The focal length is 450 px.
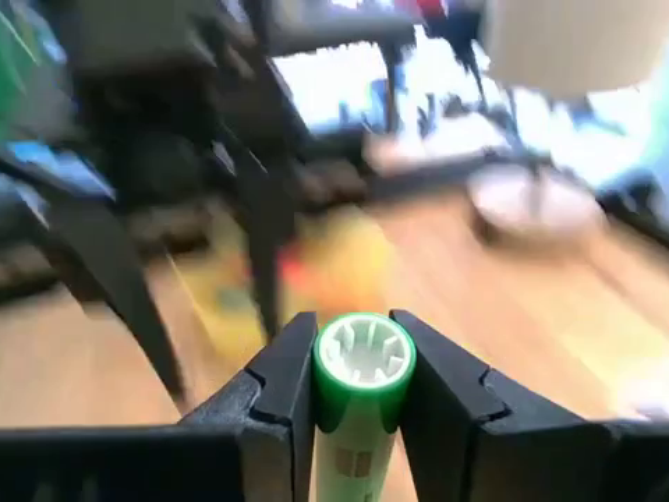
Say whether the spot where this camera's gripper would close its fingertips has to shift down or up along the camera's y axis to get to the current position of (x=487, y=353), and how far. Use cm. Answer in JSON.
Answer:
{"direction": "down", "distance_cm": 7.0}

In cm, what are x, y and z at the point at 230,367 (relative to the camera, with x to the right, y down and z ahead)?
(-9.2, 10.3, 39.4)

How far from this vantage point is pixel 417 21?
919 mm

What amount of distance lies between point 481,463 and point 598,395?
36.3 cm

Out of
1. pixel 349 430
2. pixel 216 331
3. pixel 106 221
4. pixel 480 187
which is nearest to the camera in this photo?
pixel 349 430

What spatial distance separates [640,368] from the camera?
376 mm

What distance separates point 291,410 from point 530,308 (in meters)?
0.424

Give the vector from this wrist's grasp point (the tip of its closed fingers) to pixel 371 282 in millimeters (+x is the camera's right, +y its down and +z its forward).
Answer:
(29, 12, 328)

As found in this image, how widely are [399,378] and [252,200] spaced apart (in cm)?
11.8

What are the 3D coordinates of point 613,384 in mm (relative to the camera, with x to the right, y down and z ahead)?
(222, 106, 365)

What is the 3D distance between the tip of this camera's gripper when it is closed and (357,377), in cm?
2.9

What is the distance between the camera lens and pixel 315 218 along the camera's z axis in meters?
0.234

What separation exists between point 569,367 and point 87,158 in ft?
1.255

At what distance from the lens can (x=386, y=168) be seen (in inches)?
26.03

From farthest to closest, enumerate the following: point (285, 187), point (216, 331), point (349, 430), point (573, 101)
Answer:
point (573, 101) > point (216, 331) > point (285, 187) > point (349, 430)

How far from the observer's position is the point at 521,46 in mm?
392

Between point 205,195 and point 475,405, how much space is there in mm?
160

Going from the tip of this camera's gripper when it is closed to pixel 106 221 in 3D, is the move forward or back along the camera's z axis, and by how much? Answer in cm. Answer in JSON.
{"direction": "forward", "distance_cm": 5.5}

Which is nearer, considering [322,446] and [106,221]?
[322,446]

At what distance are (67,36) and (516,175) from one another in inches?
21.46

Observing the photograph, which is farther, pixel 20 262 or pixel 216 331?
pixel 216 331

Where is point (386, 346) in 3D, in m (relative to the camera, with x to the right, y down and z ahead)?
(0.010, 0.018, 0.088)

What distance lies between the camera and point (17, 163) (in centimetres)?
41.5

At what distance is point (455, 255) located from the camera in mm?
509

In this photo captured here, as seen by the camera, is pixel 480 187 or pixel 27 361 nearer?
pixel 27 361

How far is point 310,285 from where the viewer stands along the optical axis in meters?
0.388

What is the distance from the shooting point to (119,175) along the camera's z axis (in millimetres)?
182
